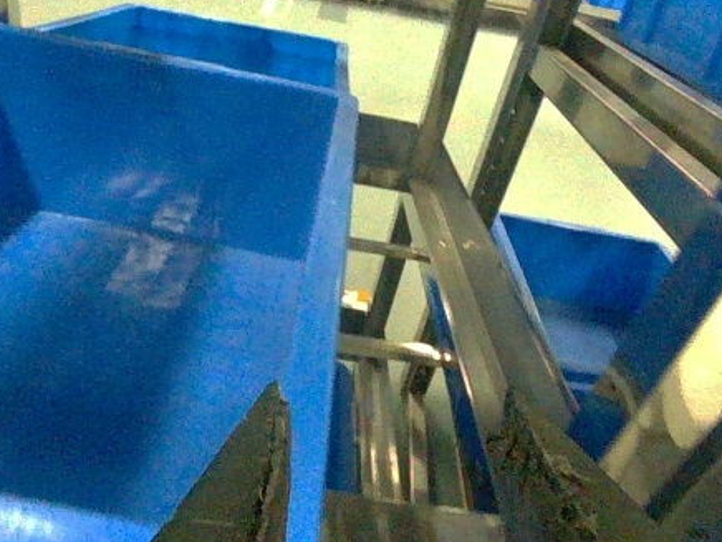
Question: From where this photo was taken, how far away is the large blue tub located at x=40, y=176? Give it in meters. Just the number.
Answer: 0.609

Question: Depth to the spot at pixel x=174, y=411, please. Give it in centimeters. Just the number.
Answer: 44.0

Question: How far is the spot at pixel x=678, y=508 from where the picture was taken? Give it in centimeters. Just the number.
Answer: 34.5

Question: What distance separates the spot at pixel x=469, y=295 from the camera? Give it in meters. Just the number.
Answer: 0.663

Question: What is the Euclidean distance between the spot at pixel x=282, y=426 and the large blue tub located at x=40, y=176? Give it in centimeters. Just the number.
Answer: 60.5

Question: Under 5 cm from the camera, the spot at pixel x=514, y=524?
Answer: no

